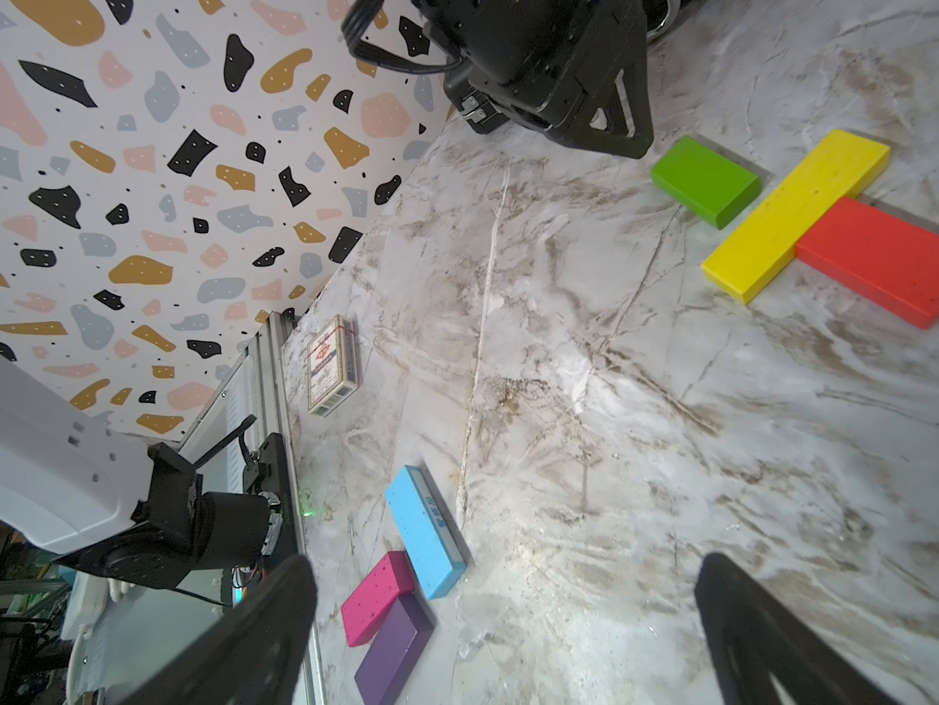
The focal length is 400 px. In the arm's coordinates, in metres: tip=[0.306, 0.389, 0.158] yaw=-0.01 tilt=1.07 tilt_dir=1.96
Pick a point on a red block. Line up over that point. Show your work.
Red block: pixel (905, 268)
Where the gripper would land: (669, 574)
Offset right in the image ≈ 0.122 m
Offset up in the image ≈ 0.108 m
Image right, in the arm's axes = (cos(yaw), sin(yaw)) = (cos(-0.01), sin(-0.01)) = (1.000, -0.010)
Image up, in the arm's axes = (-sin(yaw), cos(yaw)) = (0.010, 1.000)
Move = offset right * image right + offset up * image up = 0.122 * (1.000, -0.010) + 0.108 * (0.010, 1.000) = (0.123, 0.107) m
New position = tip + move = (0.306, 0.389) + (0.123, 0.107) = (0.429, 0.496) m
Distance to move = sqrt(0.123^2 + 0.107^2) = 0.163 m
Already lined up (within 0.02 m)? 0.163 >= 0.02, so no
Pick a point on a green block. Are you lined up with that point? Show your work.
Green block: pixel (713, 187)
Where the gripper would land: (669, 574)
Offset right in the image ≈ 0.064 m
Offset up in the image ≈ 0.188 m
Image right, in the arm's axes = (cos(yaw), sin(yaw)) = (cos(-0.01), sin(-0.01)) = (1.000, -0.010)
Image up, in the arm's axes = (-sin(yaw), cos(yaw)) = (0.010, 1.000)
Move = offset right * image right + offset up * image up = 0.064 * (1.000, -0.010) + 0.188 * (0.010, 1.000) = (0.066, 0.187) m
New position = tip + move = (0.306, 0.389) + (0.066, 0.187) = (0.372, 0.576) m
Distance to move = sqrt(0.066^2 + 0.187^2) = 0.198 m
Lined up (within 0.02 m)? 0.198 >= 0.02, so no
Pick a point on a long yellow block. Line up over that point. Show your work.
Long yellow block: pixel (843, 165)
Where the gripper would land: (669, 574)
Offset right in the image ≈ 0.118 m
Offset up in the image ≈ 0.167 m
Image right, in the arm's axes = (cos(yaw), sin(yaw)) = (cos(-0.01), sin(-0.01)) = (1.000, -0.010)
Image up, in the arm's axes = (-sin(yaw), cos(yaw)) = (0.010, 1.000)
Move = offset right * image right + offset up * image up = 0.118 * (1.000, -0.010) + 0.167 * (0.010, 1.000) = (0.120, 0.166) m
New position = tip + move = (0.306, 0.389) + (0.120, 0.166) = (0.426, 0.555) m
Distance to move = sqrt(0.120^2 + 0.166^2) = 0.205 m
Already lined up (within 0.02 m)? 0.205 >= 0.02, so no
